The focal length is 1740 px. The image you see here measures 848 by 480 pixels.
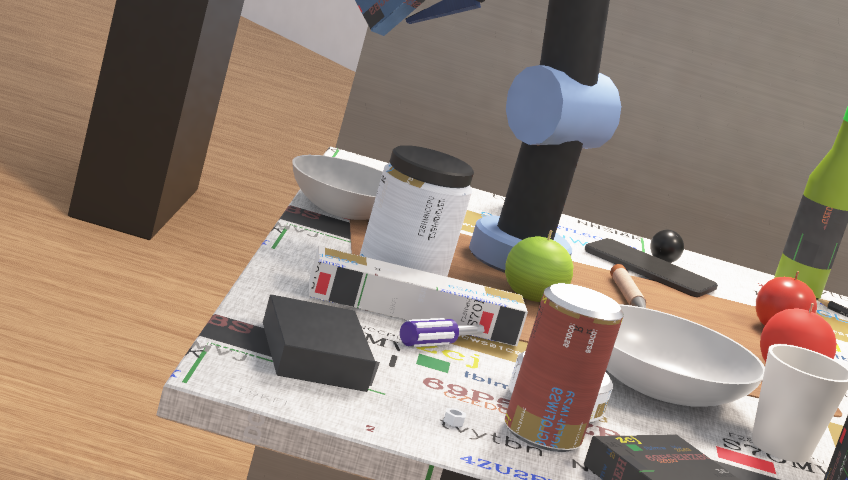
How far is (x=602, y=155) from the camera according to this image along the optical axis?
7.684ft

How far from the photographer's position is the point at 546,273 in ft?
5.647

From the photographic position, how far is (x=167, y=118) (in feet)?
11.424

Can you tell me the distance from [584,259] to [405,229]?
1.279 feet

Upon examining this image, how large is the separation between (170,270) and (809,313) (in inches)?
74.93

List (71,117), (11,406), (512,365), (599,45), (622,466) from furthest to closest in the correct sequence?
(71,117) → (11,406) → (599,45) → (512,365) → (622,466)

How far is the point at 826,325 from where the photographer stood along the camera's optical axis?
1723 millimetres

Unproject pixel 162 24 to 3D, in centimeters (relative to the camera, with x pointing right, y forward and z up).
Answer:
(-51.5, 343.4, 42.5)

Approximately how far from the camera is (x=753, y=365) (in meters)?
1.620

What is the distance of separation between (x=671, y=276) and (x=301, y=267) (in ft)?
1.627

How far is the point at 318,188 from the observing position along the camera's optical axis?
71.60 inches

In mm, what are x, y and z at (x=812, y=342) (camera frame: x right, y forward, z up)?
(380, 1704, -100)

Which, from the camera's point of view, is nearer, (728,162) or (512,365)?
(512,365)

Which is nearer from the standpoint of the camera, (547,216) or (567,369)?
(567,369)

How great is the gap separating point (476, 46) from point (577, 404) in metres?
1.020

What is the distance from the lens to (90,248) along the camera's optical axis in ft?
11.194

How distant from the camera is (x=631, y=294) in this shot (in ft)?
5.990
